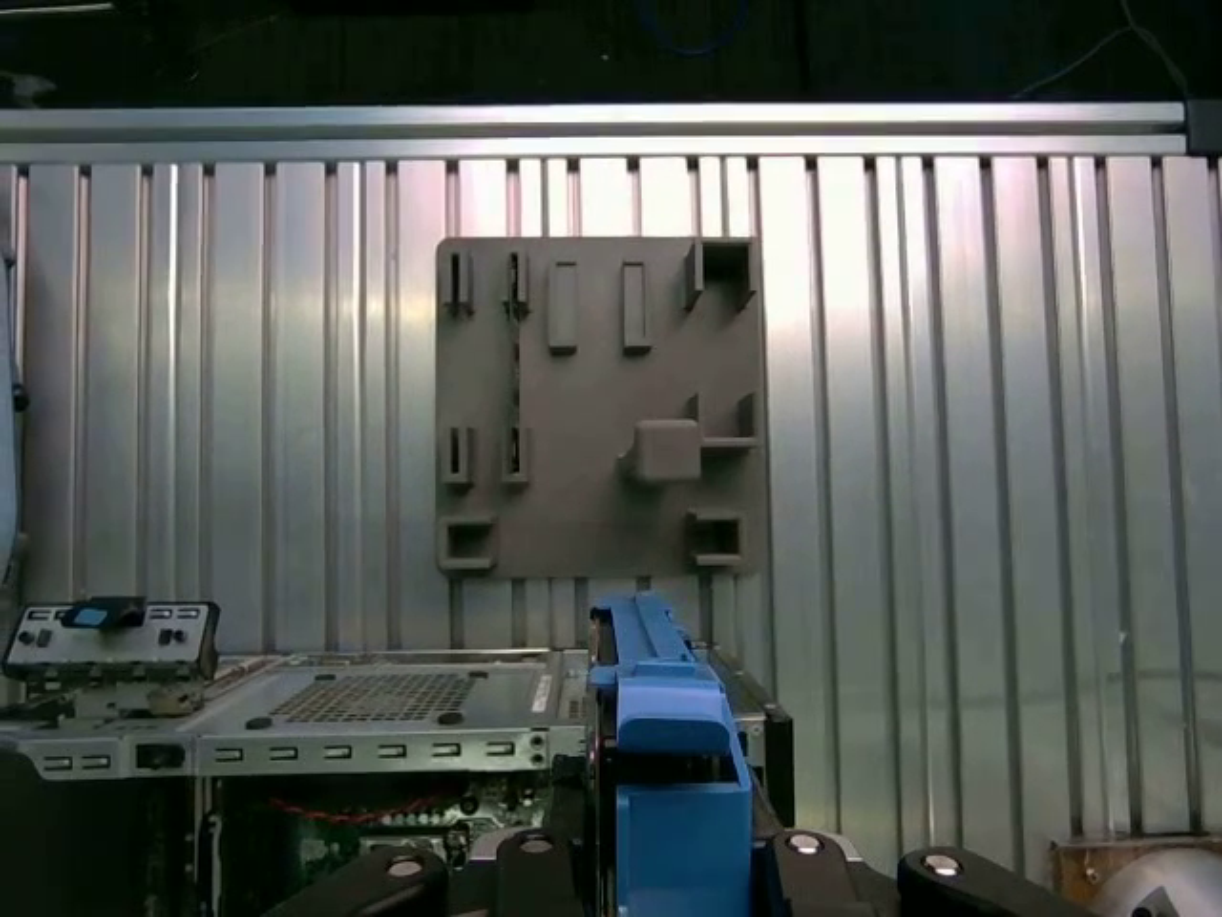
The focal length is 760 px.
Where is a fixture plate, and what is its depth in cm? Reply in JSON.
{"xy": [594, 402], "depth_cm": 47.7}
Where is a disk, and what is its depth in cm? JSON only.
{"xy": [659, 747], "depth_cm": 11.7}
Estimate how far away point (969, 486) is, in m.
0.495
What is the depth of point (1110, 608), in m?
0.494
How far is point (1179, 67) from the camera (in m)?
1.384
